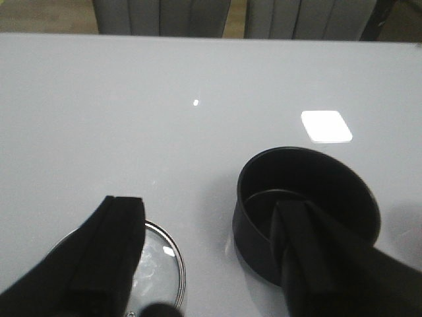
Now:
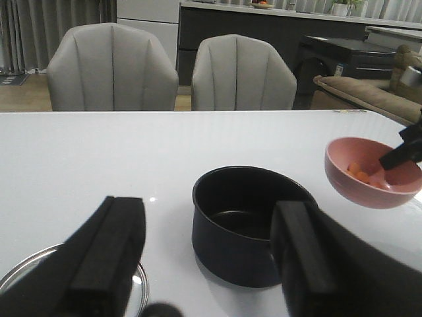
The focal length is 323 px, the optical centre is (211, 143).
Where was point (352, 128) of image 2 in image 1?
out of view
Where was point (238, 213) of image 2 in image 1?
[284, 192]
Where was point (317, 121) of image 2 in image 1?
[393, 62]
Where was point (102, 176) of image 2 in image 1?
[144, 129]
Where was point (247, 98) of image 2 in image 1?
[311, 14]
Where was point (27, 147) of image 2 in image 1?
[69, 86]
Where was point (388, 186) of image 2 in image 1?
out of view
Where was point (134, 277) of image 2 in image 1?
[172, 261]
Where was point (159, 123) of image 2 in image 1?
[207, 59]
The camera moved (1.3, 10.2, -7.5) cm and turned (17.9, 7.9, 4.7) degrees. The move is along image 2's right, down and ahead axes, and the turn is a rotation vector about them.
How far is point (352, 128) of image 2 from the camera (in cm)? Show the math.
In image 1: out of view, so can't triangulate
Depth ~ 97.2 cm
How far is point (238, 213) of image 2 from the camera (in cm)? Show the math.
In image 1: (284, 192)
Lens distortion: small
Without the rotation = (284, 192) rotated by (-17.9, -7.9, -4.7) degrees = (251, 297)
Parallax in y = 297 - 213 = 84 px
Pixels from centre = 297 - 143 = 154 px
Depth = (focal length * move down - pixels from centre * move ahead) / parallax = (323 * 10.2 - 154 * (-7.5)) / 84 = (3294.6 - (-1155)) / 84 = 4449.6 / 84 = 53.0 cm
